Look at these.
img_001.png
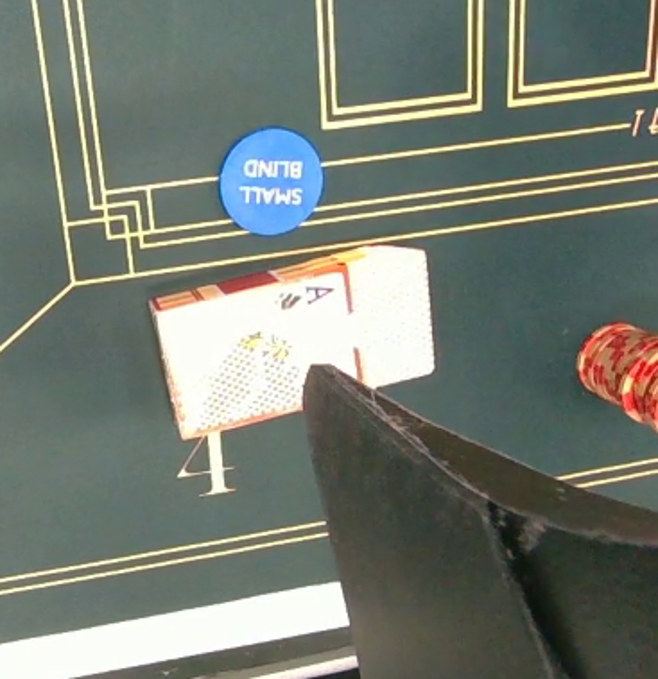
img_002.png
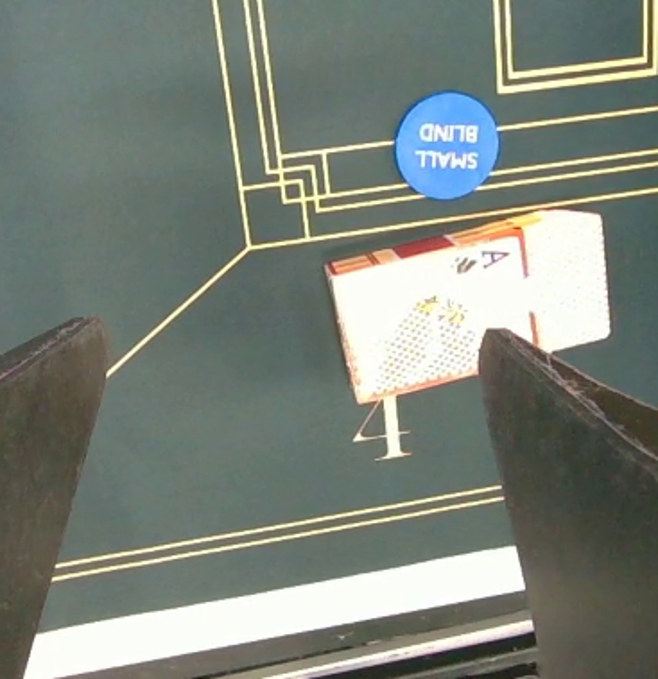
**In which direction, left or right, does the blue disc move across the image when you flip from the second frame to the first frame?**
Left

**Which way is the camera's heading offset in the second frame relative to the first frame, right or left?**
Left

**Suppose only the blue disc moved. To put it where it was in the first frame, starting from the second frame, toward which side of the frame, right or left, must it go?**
Left

